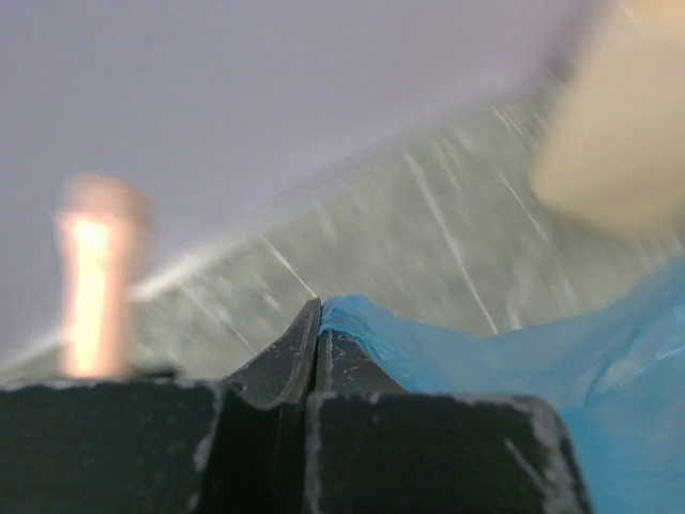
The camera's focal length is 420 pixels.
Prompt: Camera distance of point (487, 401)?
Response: Around 3.4 cm.

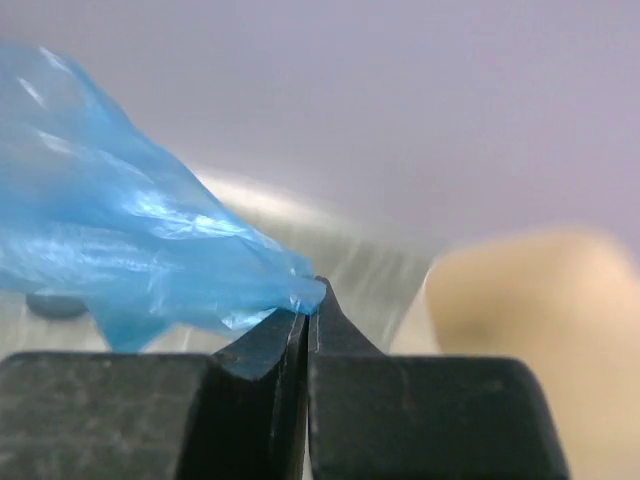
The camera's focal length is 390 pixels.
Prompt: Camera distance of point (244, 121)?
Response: Around 52.6 cm.

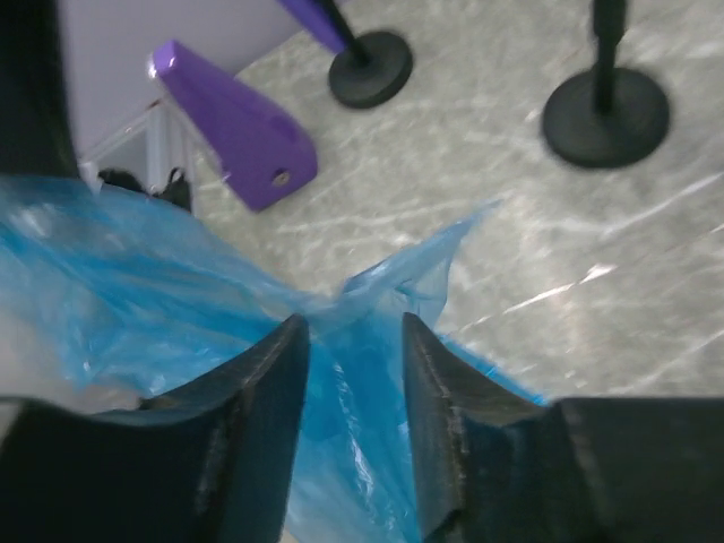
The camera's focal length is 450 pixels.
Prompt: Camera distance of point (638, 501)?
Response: Around 2.9 cm.

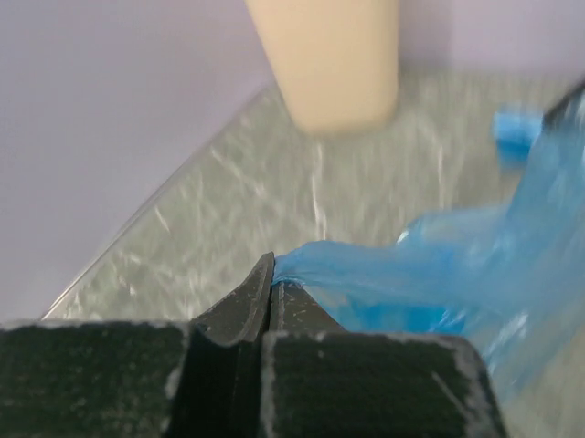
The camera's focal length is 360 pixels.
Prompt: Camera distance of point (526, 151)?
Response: Around 47.8 cm.

